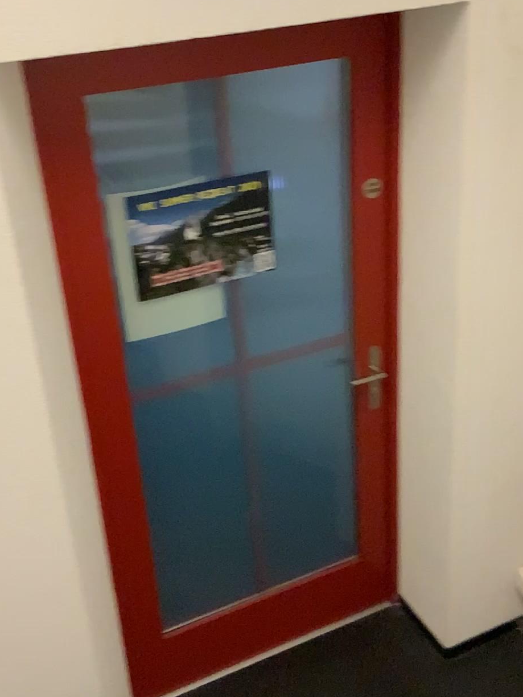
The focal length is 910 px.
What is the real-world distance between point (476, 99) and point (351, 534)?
160cm

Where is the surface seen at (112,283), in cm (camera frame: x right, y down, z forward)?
(-40, -18, 242)

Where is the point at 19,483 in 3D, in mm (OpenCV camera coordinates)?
(-570, 318, 2145)

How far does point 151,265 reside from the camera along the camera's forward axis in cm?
246

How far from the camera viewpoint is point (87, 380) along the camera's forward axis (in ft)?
8.12

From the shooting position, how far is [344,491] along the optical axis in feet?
10.4

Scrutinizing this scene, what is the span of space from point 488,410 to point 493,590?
689mm

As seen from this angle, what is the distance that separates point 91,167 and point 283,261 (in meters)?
0.70

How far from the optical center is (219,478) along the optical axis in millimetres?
3598

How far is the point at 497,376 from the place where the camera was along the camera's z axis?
2.75m

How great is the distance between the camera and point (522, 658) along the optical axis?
306cm

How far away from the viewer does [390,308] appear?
9.15 feet

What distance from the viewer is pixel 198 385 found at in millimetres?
2715

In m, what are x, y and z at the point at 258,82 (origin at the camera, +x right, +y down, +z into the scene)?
(-0.01, -0.70, 2.38)

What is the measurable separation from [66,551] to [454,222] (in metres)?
1.33

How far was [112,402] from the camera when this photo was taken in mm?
2565
